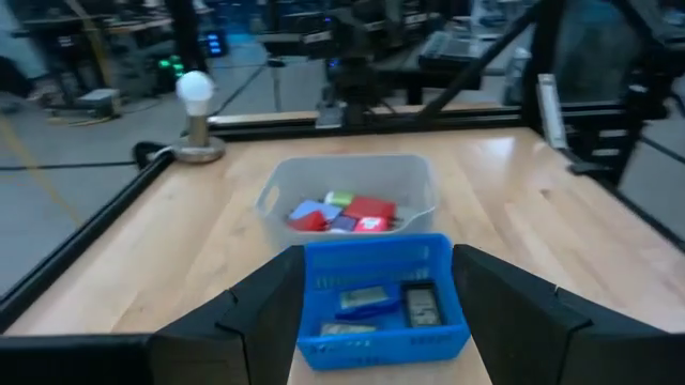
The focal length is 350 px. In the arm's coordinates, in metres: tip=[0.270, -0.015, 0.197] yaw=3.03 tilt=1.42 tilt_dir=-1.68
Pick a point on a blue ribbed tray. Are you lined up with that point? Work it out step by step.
Blue ribbed tray: at (381, 296)
Going straight down, the gripper lands: below the image
Error right in the image ≈ 0.015 m
Error up in the image ≈ 0.161 m
Image right, in the arm's axes = (cos(yaw), sin(yaw)) = (cos(3.03), sin(3.03)) = (-0.994, 0.111)
Image up, in the arm's axes = (-sin(yaw), cos(yaw)) = (-0.111, -0.994)
Move = error right · image right + error up · image up = 0.015 · (-0.994, 0.111) + 0.161 · (-0.111, -0.994) = (-0.033, -0.158) m
Goal = tip + move = (0.270, -0.015) + (-0.033, -0.158) = (0.237, -0.173) m
Length of the move = √((-0.033)² + (-0.158)²) = 0.161 m
Lined up (within 0.02 m)? 0.161 ≥ 0.02, so no
